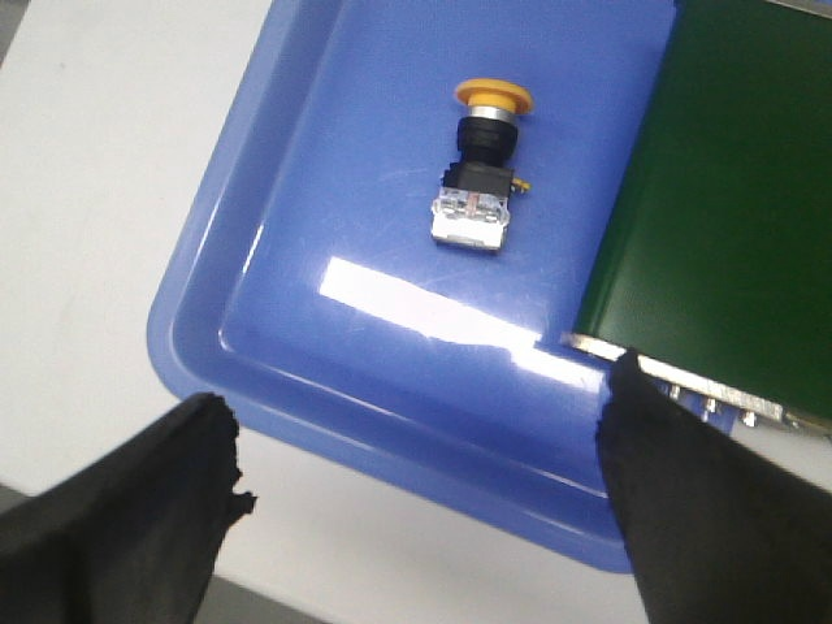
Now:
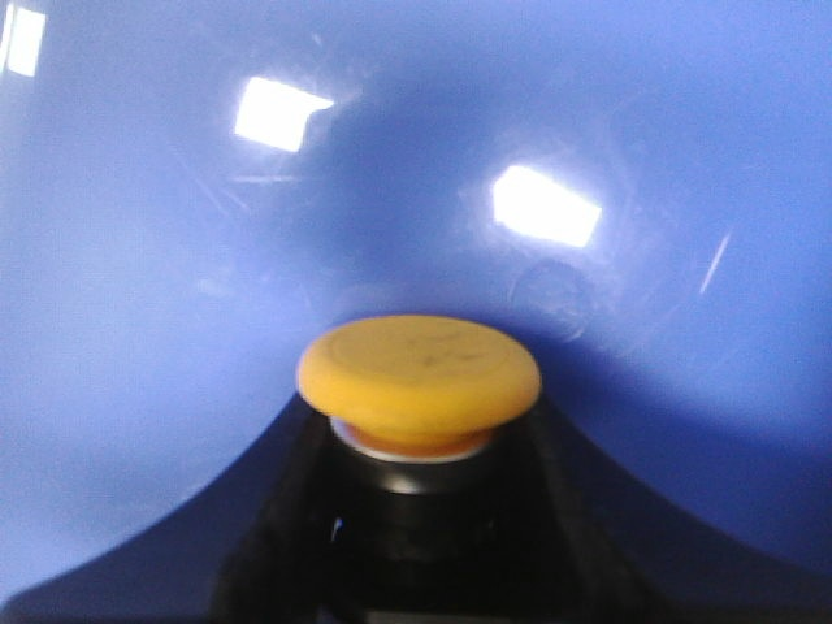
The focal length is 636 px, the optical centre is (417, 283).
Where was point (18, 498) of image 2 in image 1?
[327, 174]
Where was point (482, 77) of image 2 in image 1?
[495, 30]
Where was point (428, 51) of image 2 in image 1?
[478, 23]
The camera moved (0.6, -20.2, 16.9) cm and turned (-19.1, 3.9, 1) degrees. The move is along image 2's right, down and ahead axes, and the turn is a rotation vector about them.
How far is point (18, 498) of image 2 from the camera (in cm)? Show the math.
Same point in image 1: (327, 174)
Lens distortion: small
Without the rotation = (327, 174) rotated by (19.1, -3.9, -1) degrees = (263, -68)
Shift in y = -68 - 498 = -566 px
Pixels from centre = -68 - 283 = -351 px
Depth = (focal length * move down - pixels from centre * move ahead) / shift = (636 * (-20.2) - (-351) * 16.9) / (-566) = (-12847.2 - (-5931.9)) / (-566) = -6915.3 / (-566) = 12.2 cm
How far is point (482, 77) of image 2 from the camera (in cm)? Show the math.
Same point in image 1: (495, 30)
Lens distortion: small
Without the rotation = (495, 30) rotated by (19.1, -3.9, -1) degrees = (456, -264)
Shift in y = -264 - 77 = -341 px
Pixels from centre = -264 - 283 = -547 px
Depth = (focal length * move down - pixels from centre * move ahead) / shift = (636 * (-20.2) - (-547) * 16.9) / (-341) = (-12847.2 - (-9244.3)) / (-341) = -3602.9 / (-341) = 10.6 cm
